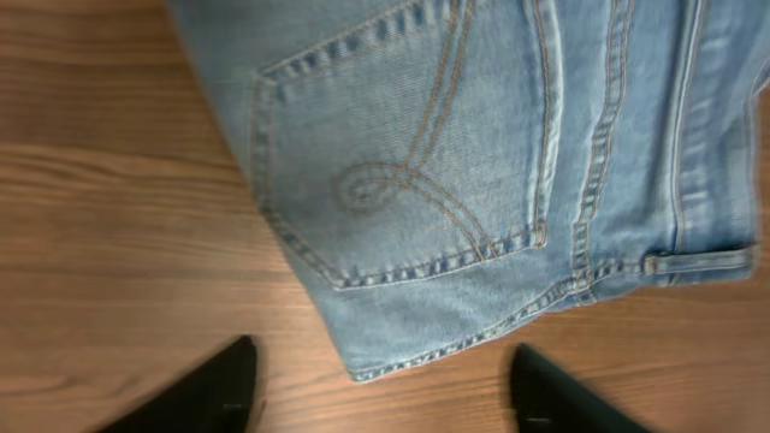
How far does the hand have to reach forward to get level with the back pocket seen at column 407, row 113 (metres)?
About 0.146 metres
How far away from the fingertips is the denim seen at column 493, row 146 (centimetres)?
About 16.8 centimetres
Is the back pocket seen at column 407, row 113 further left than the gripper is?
No
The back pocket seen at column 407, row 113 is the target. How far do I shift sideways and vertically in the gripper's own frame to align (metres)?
Right 0.011 metres / up 0.030 metres
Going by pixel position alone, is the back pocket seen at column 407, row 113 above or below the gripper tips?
Above
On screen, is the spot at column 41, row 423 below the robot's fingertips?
Yes
